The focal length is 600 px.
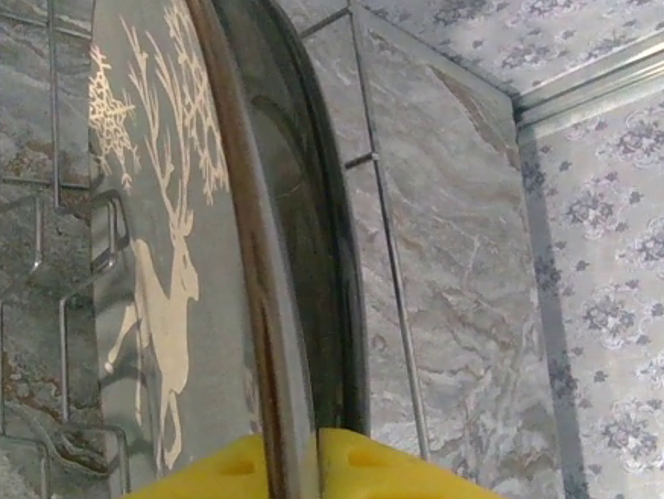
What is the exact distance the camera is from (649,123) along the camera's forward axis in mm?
627

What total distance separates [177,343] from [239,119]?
0.104 metres

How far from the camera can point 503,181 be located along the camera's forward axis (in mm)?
600

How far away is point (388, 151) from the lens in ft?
1.570

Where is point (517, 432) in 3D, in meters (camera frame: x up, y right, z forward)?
(-0.154, 0.155, 0.512)

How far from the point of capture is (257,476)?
0.251 ft

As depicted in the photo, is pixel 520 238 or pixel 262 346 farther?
pixel 520 238

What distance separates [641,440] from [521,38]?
1.329 ft

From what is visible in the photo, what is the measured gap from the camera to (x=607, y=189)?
2.124 feet

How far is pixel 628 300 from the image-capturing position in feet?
2.013

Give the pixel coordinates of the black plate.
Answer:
[301,180]

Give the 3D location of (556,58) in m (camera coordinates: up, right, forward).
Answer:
(0.201, 0.236, 0.634)

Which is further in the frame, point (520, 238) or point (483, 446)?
point (520, 238)

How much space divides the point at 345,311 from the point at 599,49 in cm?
62.0

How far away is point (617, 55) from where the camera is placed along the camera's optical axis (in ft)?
2.056

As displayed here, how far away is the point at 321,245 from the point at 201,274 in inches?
1.34

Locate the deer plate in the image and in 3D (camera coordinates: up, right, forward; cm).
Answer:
(164,254), at (-0.1, -4.6, 15.9)

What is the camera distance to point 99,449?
0.270 meters
